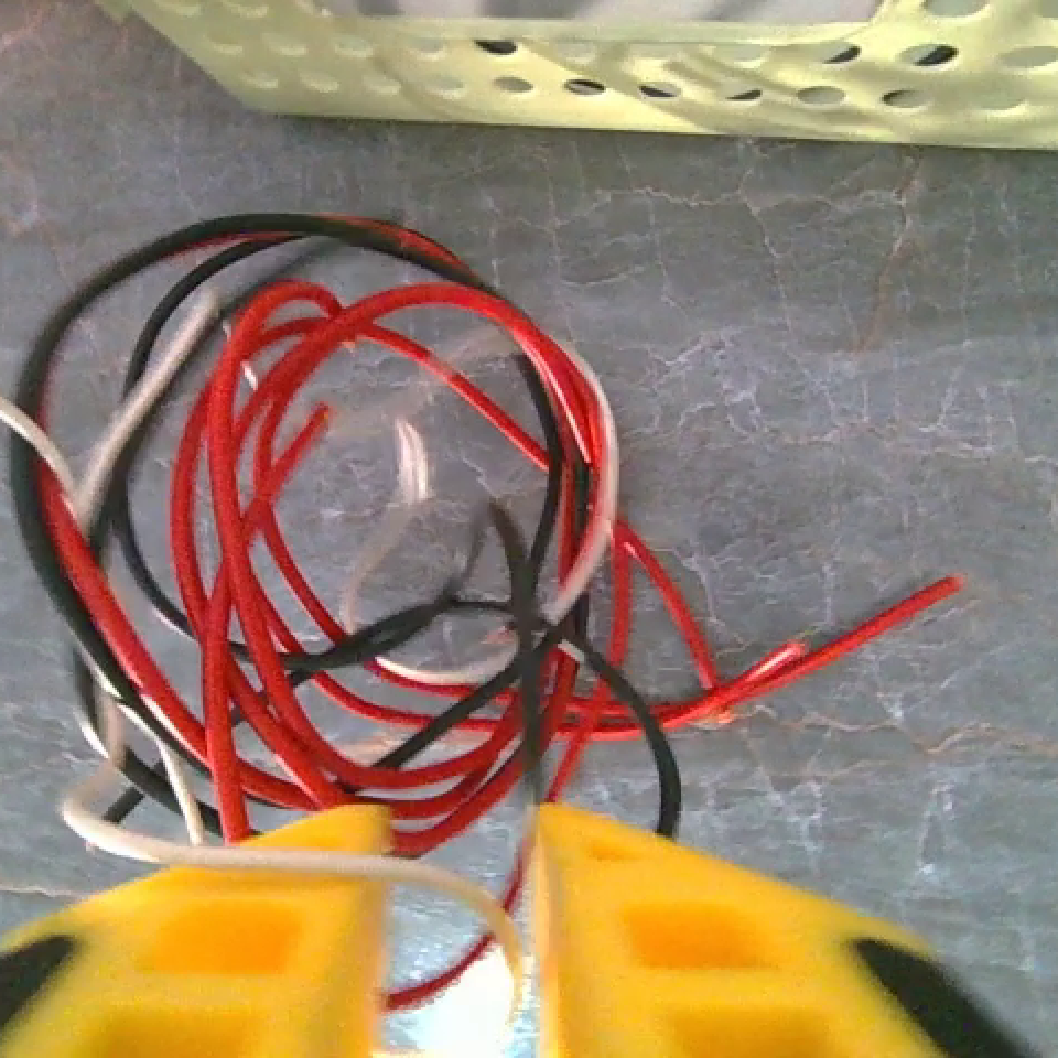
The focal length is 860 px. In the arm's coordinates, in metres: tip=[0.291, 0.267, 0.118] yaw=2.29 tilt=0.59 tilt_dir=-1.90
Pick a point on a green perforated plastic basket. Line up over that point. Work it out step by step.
Green perforated plastic basket: pixel (1052, 76)
Going straight down, the gripper lands at: (605, 710)
Error right in the picture: about 0.078 m
Error up in the picture: about 0.109 m
Picture right, in the arm's axes = (cos(yaw), sin(yaw)) = (cos(2.29), sin(2.29)) = (-0.659, 0.752)
Picture up, in the arm's axes = (-sin(yaw), cos(yaw)) = (-0.752, -0.659)
Move = error right * picture right + error up * picture up = 0.078 * (-0.659, 0.752) + 0.109 * (-0.752, -0.659) = (-0.133, -0.013) m
Target = tip + move = (0.291, 0.267) + (-0.133, -0.013) = (0.158, 0.254) m
Length of the move = sqrt((-0.133)^2 + (-0.013)^2) = 0.134 m
Lined up before moving (within 0.02 m)? 0.134 >= 0.02, so no
